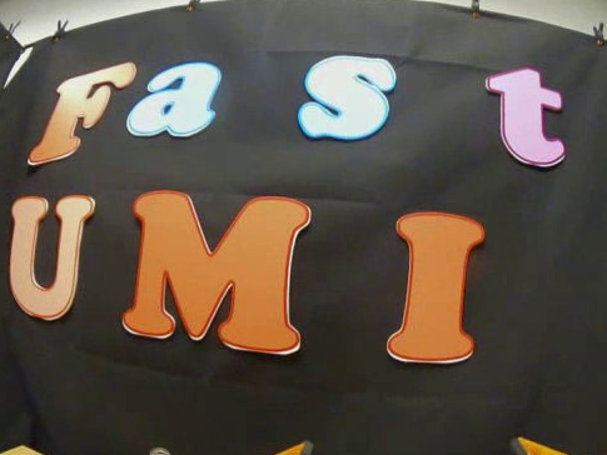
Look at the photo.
So how far away from us is the surface at x=287, y=194 in this picture?
a) 45 inches
b) 26 inches
b) 26 inches
Depth reading at the surface at x=255, y=243?
a) 48 inches
b) 13 inches
c) 25 inches
d) 90 inches
c) 25 inches
What's the distance from my viewpoint to the surface at x=317, y=105?
a) 13 inches
b) 27 inches
b) 27 inches
What's the depth to the surface at x=461, y=63?
a) 52 inches
b) 27 inches
c) 7 inches
d) 14 inches
b) 27 inches
How far away from the viewer does the surface at x=68, y=339 sit?
a) 51 inches
b) 26 inches
b) 26 inches
